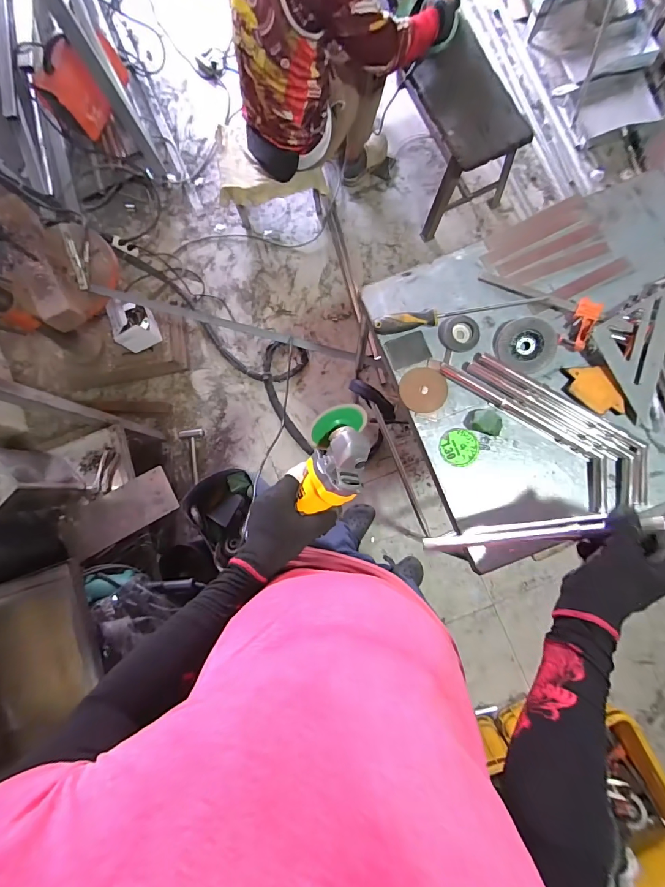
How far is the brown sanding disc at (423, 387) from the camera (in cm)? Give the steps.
Endpoints: (398, 389), (448, 389)
True size ≈ 8.8 cm
Apparent size = 448 - 398 = 50 px
Focal length ≈ 370 px
Depth = focal length · true size / apparent size = 370 · 8.8 / 50 = 65.1 cm
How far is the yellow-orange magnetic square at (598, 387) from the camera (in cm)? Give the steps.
Endpoints: (563, 369), (624, 413)
True size ≈ 12.8 cm
Apparent size = √((624 - 563)² + (413 - 369)²) = 75 px
Depth = focal length · true size / apparent size = 370 · 12.8 / 75 = 63.1 cm
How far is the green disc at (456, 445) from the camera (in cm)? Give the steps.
Endpoints: (438, 447), (480, 447)
True size ≈ 7.3 cm
Apparent size = 480 - 438 = 42 px
Depth = focal length · true size / apparent size = 370 · 7.3 / 42 = 64.3 cm
